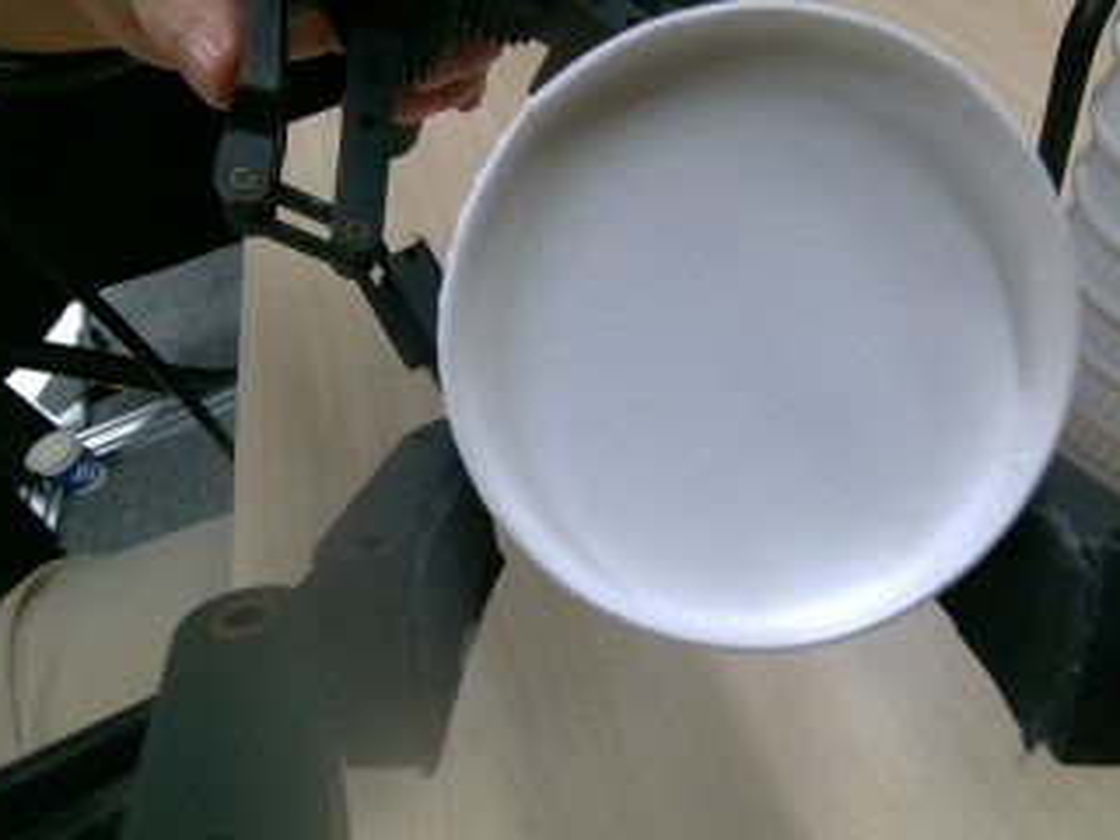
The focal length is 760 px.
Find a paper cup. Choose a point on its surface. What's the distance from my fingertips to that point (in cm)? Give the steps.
Where the fingertips would meet: pixel (699, 462), depth ≈ 11.2 cm
Paper cup: pixel (761, 299), depth ≈ 7.5 cm
Forward = object depth - fingertip depth = 7.5 - 11.2 = -3.7 cm
Right of the fingertips ≈ 0.3 cm
Down from the fingertips ≈ -1.8 cm
Total distance = √(forward² + right² + down²) = √((-3.7)² + 0.3² + (-1.8)²) = 4.1 cm
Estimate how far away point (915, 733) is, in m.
0.182
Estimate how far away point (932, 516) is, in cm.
7.6
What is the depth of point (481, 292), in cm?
7.4
